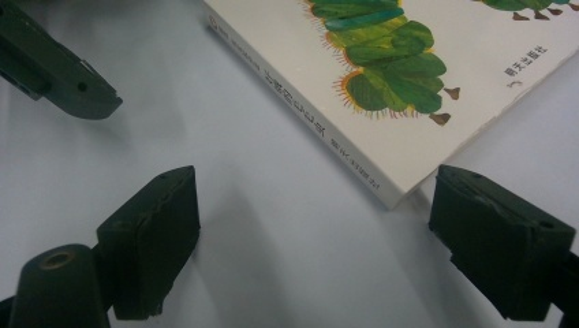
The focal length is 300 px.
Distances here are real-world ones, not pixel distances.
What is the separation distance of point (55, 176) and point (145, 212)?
0.259 ft

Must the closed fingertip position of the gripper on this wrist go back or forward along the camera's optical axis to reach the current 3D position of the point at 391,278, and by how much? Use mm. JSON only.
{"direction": "back", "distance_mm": 19}

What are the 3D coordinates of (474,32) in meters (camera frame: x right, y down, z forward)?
(0.076, -0.053, 0.120)

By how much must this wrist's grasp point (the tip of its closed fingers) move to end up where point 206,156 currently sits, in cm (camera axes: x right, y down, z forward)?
(-4.1, -0.9, 0.5)

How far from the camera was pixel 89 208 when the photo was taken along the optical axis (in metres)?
0.11

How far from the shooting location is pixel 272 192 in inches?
4.29

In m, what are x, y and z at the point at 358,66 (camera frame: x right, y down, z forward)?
(0.025, -0.035, 0.107)

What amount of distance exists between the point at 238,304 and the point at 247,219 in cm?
2.7

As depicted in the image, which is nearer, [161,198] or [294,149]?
[161,198]

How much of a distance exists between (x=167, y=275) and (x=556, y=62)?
149mm

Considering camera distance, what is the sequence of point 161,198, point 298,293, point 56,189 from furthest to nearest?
point 56,189
point 298,293
point 161,198

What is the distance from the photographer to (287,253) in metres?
0.10

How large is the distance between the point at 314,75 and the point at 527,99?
9.5 centimetres

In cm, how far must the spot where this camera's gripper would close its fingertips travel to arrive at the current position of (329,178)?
0.7

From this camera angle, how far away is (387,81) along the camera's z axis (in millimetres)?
104

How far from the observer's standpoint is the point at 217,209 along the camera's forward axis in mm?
106

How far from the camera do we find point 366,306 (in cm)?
9.0

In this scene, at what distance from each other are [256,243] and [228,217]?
14 mm

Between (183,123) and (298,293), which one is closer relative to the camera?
(298,293)

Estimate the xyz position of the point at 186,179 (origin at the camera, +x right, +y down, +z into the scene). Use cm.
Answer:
(-2.8, 0.4, 8.0)

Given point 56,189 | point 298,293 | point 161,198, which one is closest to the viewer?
point 161,198

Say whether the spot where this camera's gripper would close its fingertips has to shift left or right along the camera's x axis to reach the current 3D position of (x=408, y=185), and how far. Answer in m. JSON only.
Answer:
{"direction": "right", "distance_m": 0.026}

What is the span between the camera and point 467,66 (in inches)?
4.26

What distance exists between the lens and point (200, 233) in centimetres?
9.4

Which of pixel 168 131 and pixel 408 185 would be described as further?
pixel 168 131

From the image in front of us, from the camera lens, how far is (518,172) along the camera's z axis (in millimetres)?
110

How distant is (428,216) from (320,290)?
1.76 inches
